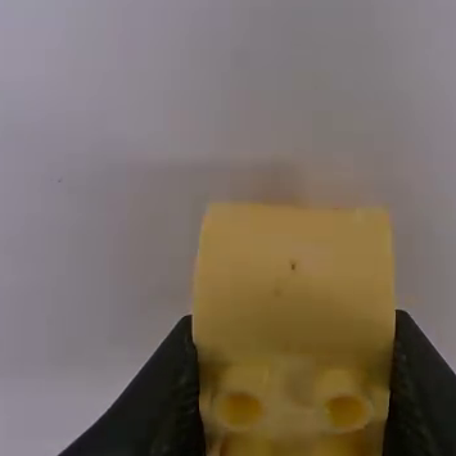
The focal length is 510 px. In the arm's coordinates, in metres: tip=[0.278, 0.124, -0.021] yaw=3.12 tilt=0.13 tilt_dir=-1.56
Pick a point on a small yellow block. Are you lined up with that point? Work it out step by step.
Small yellow block: at (293, 280)
Spot straight below the gripper: (296, 342)
Gap right in the image: about 0.000 m
Gap up in the image: about 0.020 m
Image right, in the arm's axes = (cos(yaw), sin(yaw)) = (cos(3.12), sin(3.12)) = (-1.000, 0.022)
Image up, in the arm's axes = (-sin(yaw), cos(yaw)) = (-0.022, -1.000)
Move = gap right * image right + gap up * image up = 0.000 * (-1.000, 0.022) + 0.020 * (-0.022, -1.000) = (0.000, -0.020) m
Goal = tip + move = (0.278, 0.124) + (0.000, -0.020) = (0.278, 0.104) m
Length of the move = sqrt(0.000^2 + (-0.020)^2) = 0.02000 m
Lined up (within 0.02 m)? 0.02000 >= 0.02, so no
